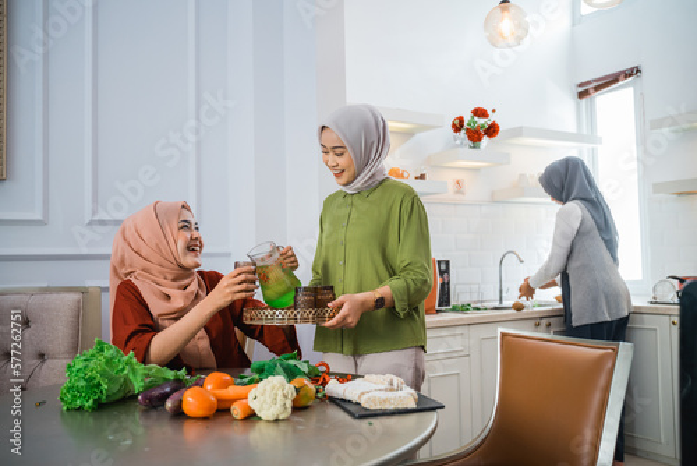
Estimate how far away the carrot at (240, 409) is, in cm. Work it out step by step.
Endpoints: (231, 415), (250, 406)
Physical span ≈ 4.2 cm
Span in the image = sqrt((250 - 231)^2 + (415 - 406)^2) = 21 px
Focal length ≈ 560 px
Distance = focal length * physical span / span in the image = 560 * 4.2 / 21 = 112.0 cm
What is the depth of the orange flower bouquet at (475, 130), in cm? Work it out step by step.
Endpoints: (450, 127), (500, 127)
Physical span ≈ 32.8 cm
Span in the image = 500 - 450 = 50 px
Distance = focal length * physical span / span in the image = 560 * 32.8 / 50 = 367.4 cm
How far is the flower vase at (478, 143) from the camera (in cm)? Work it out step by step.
Endpoints: (468, 143), (488, 139)
Physical span ≈ 14.0 cm
Span in the image = sqrt((488 - 468)^2 + (143 - 139)^2) = 20 px
Distance = focal length * physical span / span in the image = 560 * 14.0 / 20 = 392.0 cm
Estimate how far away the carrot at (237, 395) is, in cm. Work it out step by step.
Endpoints: (212, 394), (257, 383)
Physical span ≈ 9.7 cm
Span in the image = sqrt((257 - 212)^2 + (394 - 383)^2) = 46 px
Distance = focal length * physical span / span in the image = 560 * 9.7 / 46 = 118.1 cm
